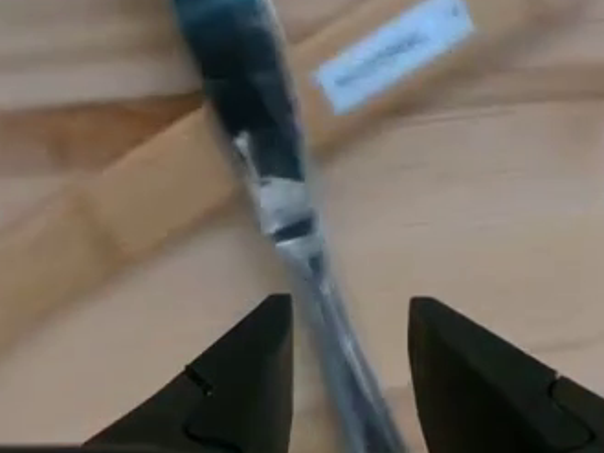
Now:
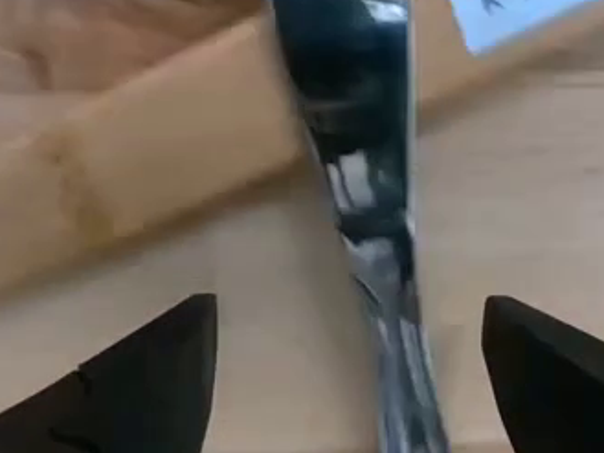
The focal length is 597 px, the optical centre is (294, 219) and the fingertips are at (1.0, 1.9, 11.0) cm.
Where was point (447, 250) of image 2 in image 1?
[348, 242]
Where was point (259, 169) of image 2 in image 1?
[211, 204]
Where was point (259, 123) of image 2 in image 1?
[208, 174]
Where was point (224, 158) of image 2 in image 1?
[189, 199]
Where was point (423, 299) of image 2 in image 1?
[337, 279]
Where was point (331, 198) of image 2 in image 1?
[264, 218]
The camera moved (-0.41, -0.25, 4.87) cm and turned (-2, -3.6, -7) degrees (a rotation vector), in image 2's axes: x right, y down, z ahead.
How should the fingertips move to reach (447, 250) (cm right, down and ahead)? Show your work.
Same point in image 1: (348, 242)
Lens distortion: small
Corrected for the turn = (348, 242) rotated by (2, 3.6, 7) degrees = (384, 230)
Parallax in x = 384 - 447 = -63 px
Pixels from centre = 384 - 294 = 90 px
Depth = (focal length × move right - pixels from centre × move ahead) / parallax = (597 × (-0.41) - 90 × 4.87) / (-63) = (-244.77 - 438.3) / (-63) = -683.07 / (-63) = 10.8 cm
Right of the camera = (x - centre x) × depth / focal length = (447 - 294) × 10.8 / 597 = 2.8 cm
Down from the camera = (y - centre y) × depth / focal length = (250 - 219) × 10.8 / 597 = 0.6 cm
Offset = (right, down, depth) - fingertips = (2.8, 0.6, 10.8) - (1.0, 1.9, 11.0) = (1.8, -1.3, -0.2) cm
Is that point where the fingertips would close? maybe
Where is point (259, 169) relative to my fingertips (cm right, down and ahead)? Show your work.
Same point in image 1: (211, 204)
Lens distortion: small
Corrected for the turn = (211, 204) rotated by (2, 3.6, 7) degrees = (252, 176)
Parallax in x = 252 - 259 = -7 px, too small to triangulate
Depth ≈ 9.5 cm
Right of the camera = (x - centre x) × depth / focal length = (259 - 294) × 9.5 / 597 = -0.6 cm
Down from the camera = (y - centre y) × depth / focal length = (169 - 219) × 9.5 / 597 = -0.8 cm
Offset = (right, down, depth) - fingertips = (-0.6, -0.8, 9.5) - (1.0, 1.9, 11.0) = (-1.6, -2.7, -1.5) cm
Is that point where the fingertips would close? no
